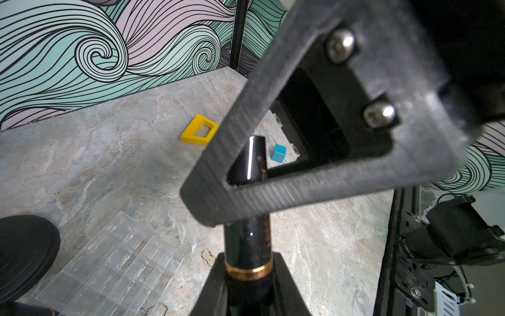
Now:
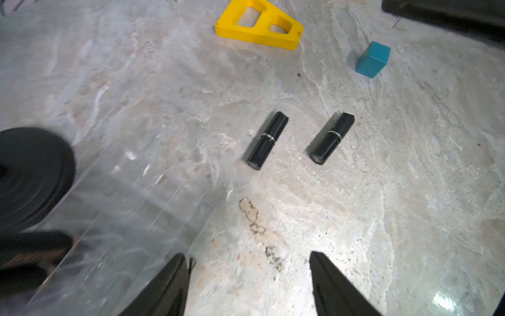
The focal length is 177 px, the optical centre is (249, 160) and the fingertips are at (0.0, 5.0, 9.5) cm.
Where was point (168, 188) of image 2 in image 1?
[146, 249]
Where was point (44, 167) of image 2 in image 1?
[34, 246]
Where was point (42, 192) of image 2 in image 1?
[29, 268]
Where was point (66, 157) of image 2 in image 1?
[54, 236]
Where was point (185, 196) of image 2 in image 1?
[159, 254]
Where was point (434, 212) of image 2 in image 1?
[329, 240]
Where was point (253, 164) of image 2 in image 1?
[211, 224]
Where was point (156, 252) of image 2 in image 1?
[132, 306]
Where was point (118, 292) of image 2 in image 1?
out of view
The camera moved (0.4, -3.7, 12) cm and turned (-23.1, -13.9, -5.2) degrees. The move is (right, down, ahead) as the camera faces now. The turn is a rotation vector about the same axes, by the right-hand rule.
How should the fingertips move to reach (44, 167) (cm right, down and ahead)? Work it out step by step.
Match in image 1: (34, 246)
Lens distortion: small
Without the rotation = (34, 246) rotated by (23.1, 13.9, 5.2) degrees = (125, 147)
Parallax in x = 125 - 44 = 81 px
Pixels from centre = 125 - 249 = -124 px
Depth = (focal length · move right - pixels from centre · move ahead) / parallax = (177 · 0.4 - (-124) · 12) / 81 = (70.8 - (-1488)) / 81 = 1558.8 / 81 = 19.2 cm
Right of the camera = (x - centre x) · depth / focal length = (44 - 249) · 19.2 / 177 = -22.2 cm
Down from the camera = (y - centre y) · depth / focal length = (167 - 160) · 19.2 / 177 = 0.8 cm
Offset = (right, down, depth) - fingertips = (-22.2, 0.8, 19.2) - (0.0, 5.0, 9.5) = (-22.2, -4.2, 9.7) cm
If I closed now, would that point be between the fingertips? no
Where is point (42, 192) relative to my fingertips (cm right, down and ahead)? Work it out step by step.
Match in image 1: (29, 268)
Lens distortion: small
Without the rotation = (29, 268) rotated by (23.1, 13.9, 5.2) degrees = (126, 162)
Parallax in x = 126 - 42 = 84 px
Pixels from centre = 126 - 249 = -123 px
Depth = (focal length · move right - pixels from centre · move ahead) / parallax = (177 · 0.4 - (-123) · 12) / 84 = (70.8 - (-1476)) / 84 = 1546.8 / 84 = 18.4 cm
Right of the camera ≈ -21.6 cm
Down from the camera ≈ 3.1 cm
Offset = (right, down, depth) - fingertips = (-21.6, 3.1, 18.4) - (0.0, 5.0, 9.5) = (-21.6, -1.9, 8.9) cm
If I closed now, would that point be between the fingertips? no
